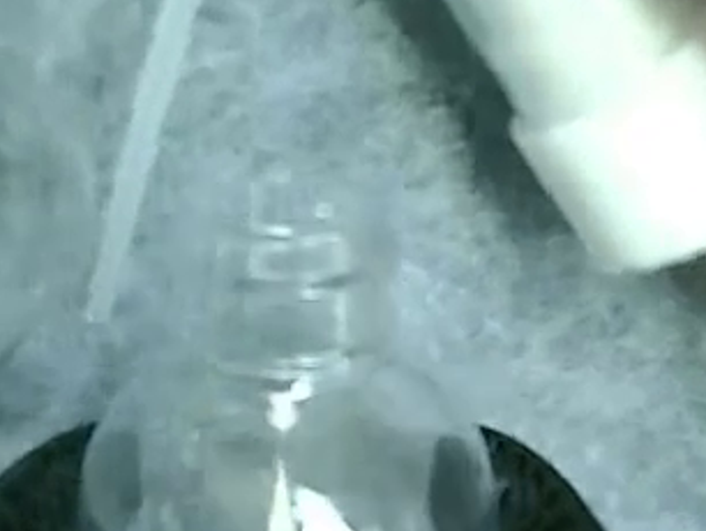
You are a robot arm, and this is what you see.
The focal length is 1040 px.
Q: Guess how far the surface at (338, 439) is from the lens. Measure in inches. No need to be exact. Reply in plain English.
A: In this image, the depth of the surface at (338, 439) is roughly 4 inches.
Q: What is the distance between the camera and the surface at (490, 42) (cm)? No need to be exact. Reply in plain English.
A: The surface at (490, 42) appears at a camera distance of 10 centimetres.
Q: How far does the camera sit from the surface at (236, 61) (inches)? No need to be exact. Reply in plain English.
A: The z-distance from the camera to the surface at (236, 61) is 4 inches.
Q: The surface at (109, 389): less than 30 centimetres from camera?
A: yes
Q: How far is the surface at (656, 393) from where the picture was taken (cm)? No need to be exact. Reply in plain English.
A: Looking through the camera, the surface at (656, 393) is about 13 centimetres away.
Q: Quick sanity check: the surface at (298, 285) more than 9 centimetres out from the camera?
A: yes
